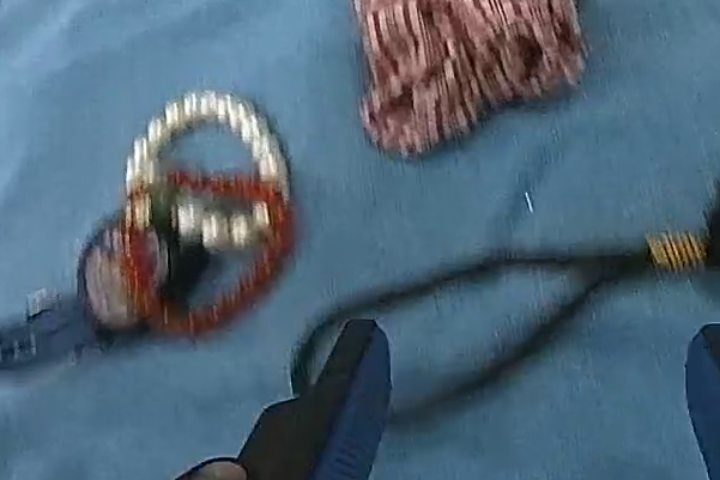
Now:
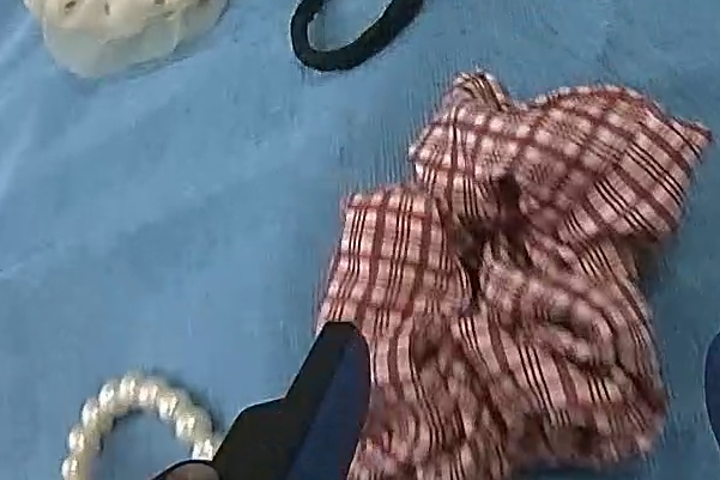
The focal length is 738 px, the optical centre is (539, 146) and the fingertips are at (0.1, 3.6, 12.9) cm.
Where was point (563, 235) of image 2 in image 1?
out of view
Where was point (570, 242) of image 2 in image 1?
out of view
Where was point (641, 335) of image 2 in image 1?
[567, 1]
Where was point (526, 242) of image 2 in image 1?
out of view
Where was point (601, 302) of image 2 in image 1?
out of view
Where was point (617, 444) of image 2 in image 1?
[551, 67]
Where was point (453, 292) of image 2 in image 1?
out of view
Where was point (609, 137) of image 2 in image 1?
out of view
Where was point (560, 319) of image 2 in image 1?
out of view
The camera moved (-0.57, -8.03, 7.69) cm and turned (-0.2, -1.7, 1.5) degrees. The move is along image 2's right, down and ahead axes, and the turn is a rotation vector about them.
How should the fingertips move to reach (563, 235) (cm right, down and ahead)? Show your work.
Same point in image 1: out of view, so can't triangulate
Depth ≈ 14.2 cm
Right of the camera = (x - centre x) · depth / focal length = (563 - 539) · 14.2 / 738 = 0.5 cm
Down from the camera = (y - centre y) · depth / focal length = (235 - 146) · 14.2 / 738 = 1.7 cm
From the fingertips = (right, down, depth) - fingertips = (0.5, 1.7, 14.2) - (0.1, 3.6, 12.9) = (0.4, -1.9, 1.3) cm
Is that point where the fingertips would close? no
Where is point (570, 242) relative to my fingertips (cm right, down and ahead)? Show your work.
Same point in image 1: out of view, so can't triangulate
Depth ≈ 14.1 cm
Right of the camera = (x - centre x) · depth / focal length = (570 - 539) · 14.1 / 738 = 0.6 cm
Down from the camera = (y - centre y) · depth / focal length = (242 - 146) · 14.1 / 738 = 1.8 cm
From the fingertips = (right, down, depth) - fingertips = (0.6, 1.8, 14.1) - (0.1, 3.6, 12.9) = (0.5, -1.8, 1.2) cm
Is that point where the fingertips would close? no
